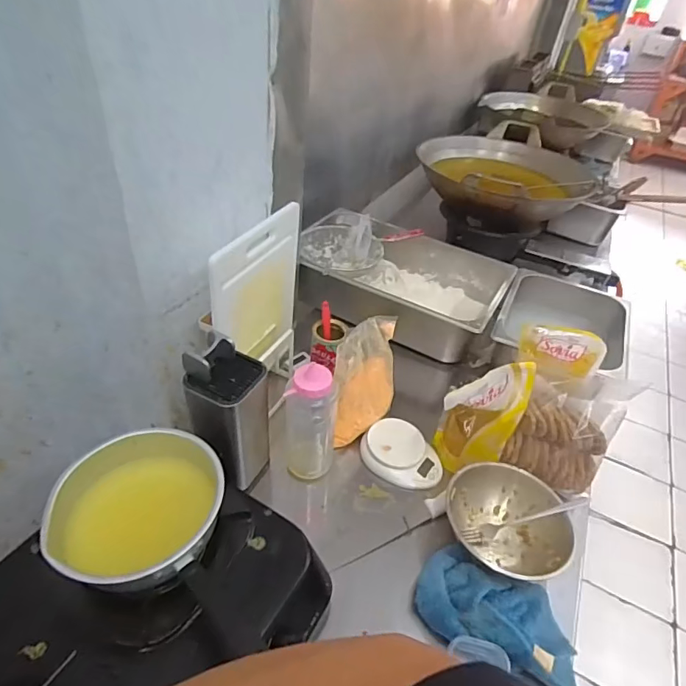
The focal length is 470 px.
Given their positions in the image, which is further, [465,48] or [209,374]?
[465,48]

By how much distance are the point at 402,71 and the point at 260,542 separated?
1696mm

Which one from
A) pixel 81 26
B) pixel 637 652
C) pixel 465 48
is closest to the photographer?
pixel 81 26

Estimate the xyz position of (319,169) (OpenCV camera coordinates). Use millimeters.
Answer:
(-70, -504, 1355)

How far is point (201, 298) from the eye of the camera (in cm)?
82.5

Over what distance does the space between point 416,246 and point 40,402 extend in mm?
952

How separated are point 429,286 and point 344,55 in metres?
0.71

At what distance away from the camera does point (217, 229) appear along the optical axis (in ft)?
2.58

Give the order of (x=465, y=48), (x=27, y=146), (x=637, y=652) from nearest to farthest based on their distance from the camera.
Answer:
(x=27, y=146) → (x=637, y=652) → (x=465, y=48)

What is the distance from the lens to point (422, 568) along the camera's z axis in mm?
712

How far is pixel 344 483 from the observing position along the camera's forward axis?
3.245 ft

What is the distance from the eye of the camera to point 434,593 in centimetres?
65.7

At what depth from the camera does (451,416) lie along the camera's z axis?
0.83 metres

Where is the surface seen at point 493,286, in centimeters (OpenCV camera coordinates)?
(39.2, -14.7, 121.3)

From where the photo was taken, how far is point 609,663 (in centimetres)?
141.1

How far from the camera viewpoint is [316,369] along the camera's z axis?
0.72 meters

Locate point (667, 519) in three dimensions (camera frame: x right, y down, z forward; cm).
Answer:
(129.5, 70.2, 185.7)

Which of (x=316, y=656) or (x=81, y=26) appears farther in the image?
(x=81, y=26)

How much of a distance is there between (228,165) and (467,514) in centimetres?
70.4

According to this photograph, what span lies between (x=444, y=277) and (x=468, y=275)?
0.08m

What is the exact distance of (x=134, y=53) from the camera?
526mm

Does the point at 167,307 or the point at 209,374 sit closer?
the point at 209,374

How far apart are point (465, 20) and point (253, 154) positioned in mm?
1850
